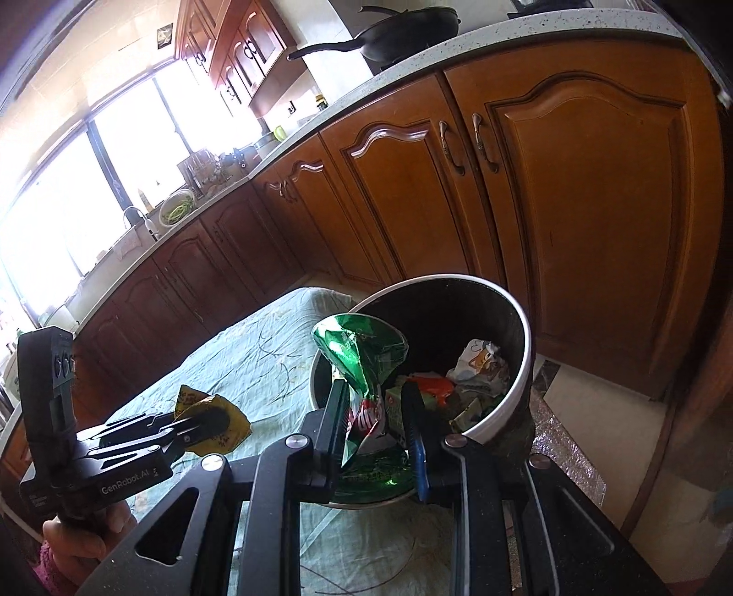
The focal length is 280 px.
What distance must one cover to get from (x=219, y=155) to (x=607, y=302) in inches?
84.42

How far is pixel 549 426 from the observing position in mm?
367

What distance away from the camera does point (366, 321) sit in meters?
0.128

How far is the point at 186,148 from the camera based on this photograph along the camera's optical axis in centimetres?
154.9

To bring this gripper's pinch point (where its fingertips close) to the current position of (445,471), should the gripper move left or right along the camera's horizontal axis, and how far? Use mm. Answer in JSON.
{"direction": "right", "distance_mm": 20}

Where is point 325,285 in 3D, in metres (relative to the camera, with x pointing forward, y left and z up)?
(1.529, 0.255, 0.159)

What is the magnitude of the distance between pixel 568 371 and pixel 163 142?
2.727 metres

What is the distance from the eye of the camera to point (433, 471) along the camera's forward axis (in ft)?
0.226

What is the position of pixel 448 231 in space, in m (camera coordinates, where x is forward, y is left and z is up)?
(0.623, -0.177, 0.195)

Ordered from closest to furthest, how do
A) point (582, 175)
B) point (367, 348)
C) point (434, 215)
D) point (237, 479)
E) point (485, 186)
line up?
point (237, 479)
point (367, 348)
point (582, 175)
point (485, 186)
point (434, 215)

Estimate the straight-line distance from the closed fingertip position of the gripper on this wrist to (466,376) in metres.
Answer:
0.185

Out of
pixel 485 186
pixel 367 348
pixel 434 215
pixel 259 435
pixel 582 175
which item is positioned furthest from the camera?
pixel 434 215

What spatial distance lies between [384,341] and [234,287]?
1.611 meters

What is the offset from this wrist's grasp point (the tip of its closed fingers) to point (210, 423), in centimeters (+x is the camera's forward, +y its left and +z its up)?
(3.2, 11.3, -3.9)

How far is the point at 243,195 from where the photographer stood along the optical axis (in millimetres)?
1378

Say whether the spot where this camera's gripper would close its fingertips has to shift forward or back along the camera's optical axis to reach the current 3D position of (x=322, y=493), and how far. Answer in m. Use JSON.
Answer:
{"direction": "back", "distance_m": 0.064}

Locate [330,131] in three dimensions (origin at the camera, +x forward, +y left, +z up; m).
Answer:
(0.647, 0.113, 0.498)

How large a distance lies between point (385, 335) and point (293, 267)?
5.462 ft

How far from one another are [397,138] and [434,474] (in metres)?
0.620

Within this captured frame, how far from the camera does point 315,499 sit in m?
0.066

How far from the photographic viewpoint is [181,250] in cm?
125.8

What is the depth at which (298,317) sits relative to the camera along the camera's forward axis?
0.409 meters

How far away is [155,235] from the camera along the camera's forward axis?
140.6cm

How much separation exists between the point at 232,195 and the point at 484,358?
1.567 metres

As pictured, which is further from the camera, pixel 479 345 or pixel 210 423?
pixel 479 345

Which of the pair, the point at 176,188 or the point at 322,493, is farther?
the point at 176,188

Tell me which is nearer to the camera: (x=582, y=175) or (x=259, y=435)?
(x=259, y=435)
